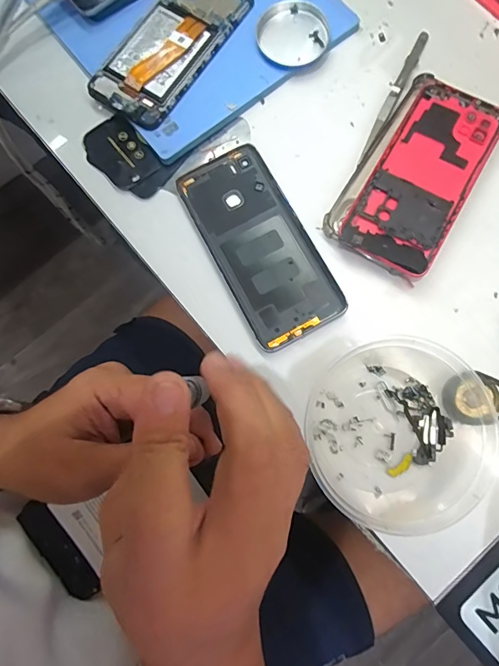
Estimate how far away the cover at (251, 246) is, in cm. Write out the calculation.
Opposite edges: (215, 158), (309, 332)
Physical size across the line of sight: about 16.0 cm
Size in the image = sqrt((309 - 215)^2 + (332 - 158)^2) = 198 px
Focal length: about 420 px
Depth = focal length * physical size / size in the image = 420 * 16.0 / 198 = 33.9 cm
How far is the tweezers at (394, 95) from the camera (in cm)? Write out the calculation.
Opposite edges: (426, 31), (360, 160)
Physical size across the line of sight: about 12.6 cm
Size in the image = sqrt((426 - 360)^2 + (160 - 31)^2) = 145 px
Depth = focal length * physical size / size in the image = 420 * 12.6 / 145 = 36.5 cm
